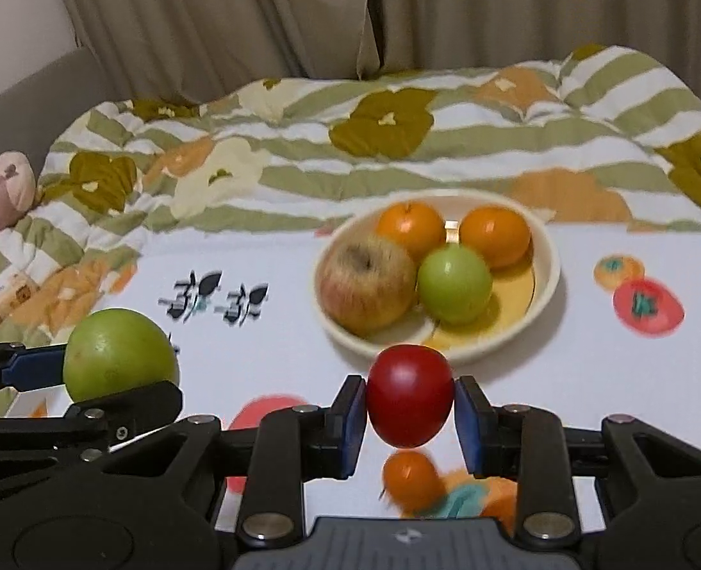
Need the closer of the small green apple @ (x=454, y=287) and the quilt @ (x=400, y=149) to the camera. The small green apple is nearer the lens.
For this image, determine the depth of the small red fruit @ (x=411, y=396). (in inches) About 5.2 inches from the camera.
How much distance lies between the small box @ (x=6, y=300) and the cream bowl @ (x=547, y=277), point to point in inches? About 39.6 inches, straight-line.
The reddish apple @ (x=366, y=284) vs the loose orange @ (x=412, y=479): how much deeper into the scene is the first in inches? 3.1 inches.
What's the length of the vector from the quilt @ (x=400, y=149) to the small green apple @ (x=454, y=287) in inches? 26.5 inches or so.
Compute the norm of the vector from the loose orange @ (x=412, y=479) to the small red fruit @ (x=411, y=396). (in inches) Roughly 5.4 inches in a straight line.
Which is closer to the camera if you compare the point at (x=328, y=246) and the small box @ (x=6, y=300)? Looks like the point at (x=328, y=246).
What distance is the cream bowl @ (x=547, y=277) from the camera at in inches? Somewhere near 13.0 inches.
